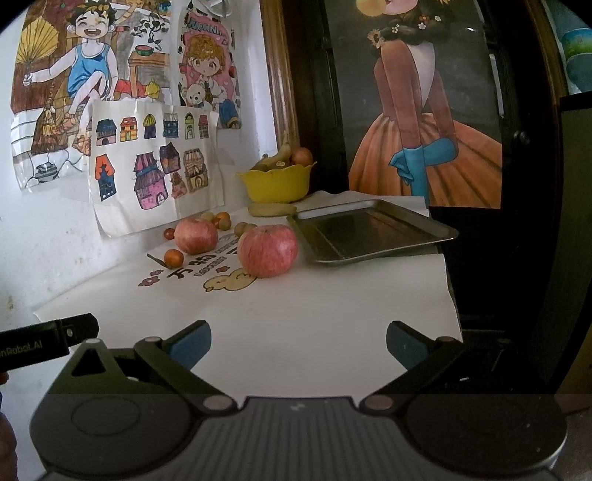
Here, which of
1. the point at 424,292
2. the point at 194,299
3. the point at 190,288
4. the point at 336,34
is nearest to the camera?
the point at 424,292

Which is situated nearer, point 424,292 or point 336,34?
point 424,292

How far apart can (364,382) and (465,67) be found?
1047mm

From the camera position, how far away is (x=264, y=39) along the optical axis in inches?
26.70

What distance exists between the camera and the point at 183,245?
1.303ft

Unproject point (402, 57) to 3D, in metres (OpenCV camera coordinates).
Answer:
(0.371, -0.704, 0.724)

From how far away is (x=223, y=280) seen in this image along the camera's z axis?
1.028ft

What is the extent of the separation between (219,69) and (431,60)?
709 mm

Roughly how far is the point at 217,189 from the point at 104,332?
50.6cm

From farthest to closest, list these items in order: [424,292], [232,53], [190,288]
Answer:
[232,53] > [190,288] > [424,292]

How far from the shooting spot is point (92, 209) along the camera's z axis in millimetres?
359

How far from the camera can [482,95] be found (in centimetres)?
66.6

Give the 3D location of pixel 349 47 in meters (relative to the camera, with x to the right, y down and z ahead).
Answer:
(0.192, -0.769, 0.776)

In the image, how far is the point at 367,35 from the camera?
73.1 centimetres

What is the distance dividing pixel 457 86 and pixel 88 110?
1.045m

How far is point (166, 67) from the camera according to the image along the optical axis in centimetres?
44.8

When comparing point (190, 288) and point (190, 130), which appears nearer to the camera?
point (190, 288)

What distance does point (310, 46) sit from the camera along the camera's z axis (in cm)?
82.3

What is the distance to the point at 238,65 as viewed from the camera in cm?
68.1

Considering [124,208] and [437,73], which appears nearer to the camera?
[124,208]

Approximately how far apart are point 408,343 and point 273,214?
52.3 centimetres

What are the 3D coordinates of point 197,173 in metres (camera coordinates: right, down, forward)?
(-0.232, -0.194, 0.588)

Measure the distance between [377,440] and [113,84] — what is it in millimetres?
585
